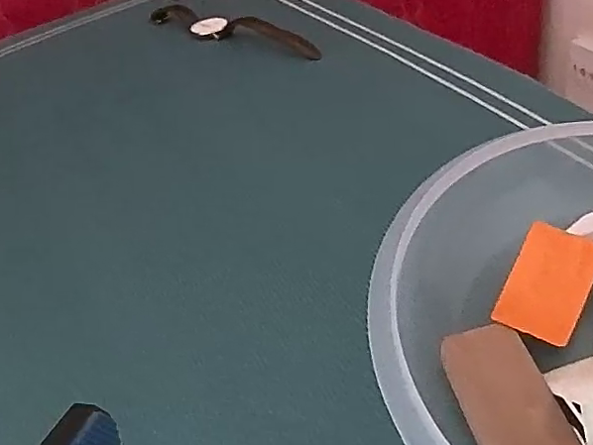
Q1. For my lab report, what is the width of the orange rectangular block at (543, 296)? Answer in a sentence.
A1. The orange rectangular block at (543, 296) is approximately 0.029 m in width.

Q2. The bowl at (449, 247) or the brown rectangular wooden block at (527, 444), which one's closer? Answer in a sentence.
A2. In this photo, of the brown rectangular wooden block at (527, 444) and the bowl at (449, 247), the one closer to the camera is the brown rectangular wooden block.

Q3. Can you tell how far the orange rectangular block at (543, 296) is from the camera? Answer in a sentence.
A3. The distance between the lens and the orange rectangular block at (543, 296) is 0.212 m.

